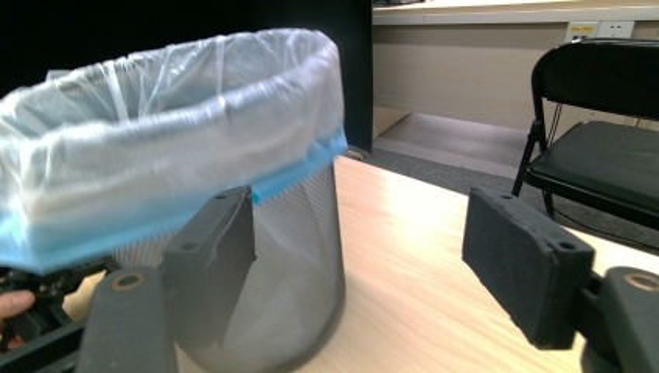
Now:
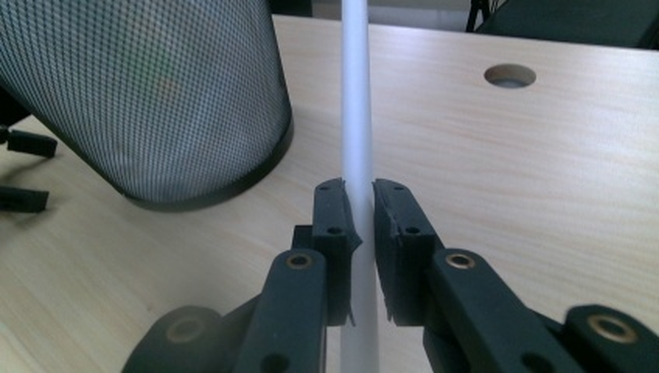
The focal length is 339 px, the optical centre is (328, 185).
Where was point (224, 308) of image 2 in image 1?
out of view
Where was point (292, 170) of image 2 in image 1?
[338, 354]
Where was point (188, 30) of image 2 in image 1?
[268, 264]
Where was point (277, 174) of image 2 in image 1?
[323, 356]
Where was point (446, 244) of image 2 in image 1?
out of view
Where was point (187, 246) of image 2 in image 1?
out of view
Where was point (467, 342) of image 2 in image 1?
on the gripper
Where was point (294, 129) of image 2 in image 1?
[344, 302]
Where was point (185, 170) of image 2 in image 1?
[243, 353]
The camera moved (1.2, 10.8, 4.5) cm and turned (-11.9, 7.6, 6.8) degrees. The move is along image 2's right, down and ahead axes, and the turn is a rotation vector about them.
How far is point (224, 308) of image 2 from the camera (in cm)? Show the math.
Same point in image 1: out of view, so can't triangulate
Depth by eye: about 22.9 cm
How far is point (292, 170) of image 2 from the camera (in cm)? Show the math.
Same point in image 1: (338, 354)
Lens distortion: small
Without the rotation = (338, 354) rotated by (11.9, -7.6, -6.8) degrees = (308, 274)
Disparity in y = 274 - 170 = 104 px
Pixels from centre = 274 - 185 = 89 px
Depth = (focal length * move down - pixels from centre * move ahead) / disparity = (339 * 10.8 - 89 * 4.5) / 104 = (3661.2 - 400.5) / 104 = 3260.7 / 104 = 31.4 cm
